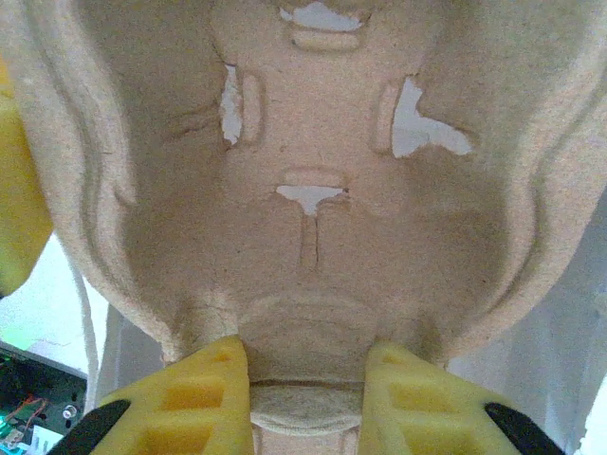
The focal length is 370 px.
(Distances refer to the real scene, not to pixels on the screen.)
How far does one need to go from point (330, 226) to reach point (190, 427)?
0.057 meters

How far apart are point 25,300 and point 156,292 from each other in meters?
0.432

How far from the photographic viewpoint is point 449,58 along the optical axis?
0.082 metres

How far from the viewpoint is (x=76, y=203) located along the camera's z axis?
6.8 cm

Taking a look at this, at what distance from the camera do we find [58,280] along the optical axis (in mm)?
402

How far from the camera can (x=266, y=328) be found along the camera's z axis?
0.084m

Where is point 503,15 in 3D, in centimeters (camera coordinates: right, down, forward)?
(3.6, -3.8, 6.7)

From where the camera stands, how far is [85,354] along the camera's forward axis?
1.345 feet

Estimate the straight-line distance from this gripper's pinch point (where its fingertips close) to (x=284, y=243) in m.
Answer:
0.030

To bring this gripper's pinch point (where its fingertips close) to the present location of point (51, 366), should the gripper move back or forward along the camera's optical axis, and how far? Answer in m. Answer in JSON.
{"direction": "forward", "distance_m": 0.321}

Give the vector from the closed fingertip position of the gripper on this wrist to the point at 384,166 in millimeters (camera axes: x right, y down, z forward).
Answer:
(21, -50, 8)

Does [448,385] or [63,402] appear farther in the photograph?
[63,402]

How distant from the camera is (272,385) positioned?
8.6cm

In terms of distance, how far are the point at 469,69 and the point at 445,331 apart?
5.7cm

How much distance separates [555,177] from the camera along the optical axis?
0.213 ft

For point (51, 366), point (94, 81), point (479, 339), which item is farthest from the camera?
point (51, 366)

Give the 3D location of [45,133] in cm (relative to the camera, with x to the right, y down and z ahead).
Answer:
(-4.3, -1.6, 6.2)

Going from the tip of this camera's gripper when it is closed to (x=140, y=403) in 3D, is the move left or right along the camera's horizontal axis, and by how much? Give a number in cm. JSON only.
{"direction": "left", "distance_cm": 2.9}

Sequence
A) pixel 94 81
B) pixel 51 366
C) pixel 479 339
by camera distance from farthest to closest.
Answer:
pixel 51 366, pixel 479 339, pixel 94 81

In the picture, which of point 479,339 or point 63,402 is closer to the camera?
point 479,339

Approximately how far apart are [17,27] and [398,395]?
0.089 meters

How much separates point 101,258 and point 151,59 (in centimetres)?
4.0

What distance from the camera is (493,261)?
77mm

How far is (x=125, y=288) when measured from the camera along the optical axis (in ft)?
0.253

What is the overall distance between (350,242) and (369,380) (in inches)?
1.40

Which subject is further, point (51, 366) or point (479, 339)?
point (51, 366)

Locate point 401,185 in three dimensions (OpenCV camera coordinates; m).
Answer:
(0.027, -0.011, 0.101)
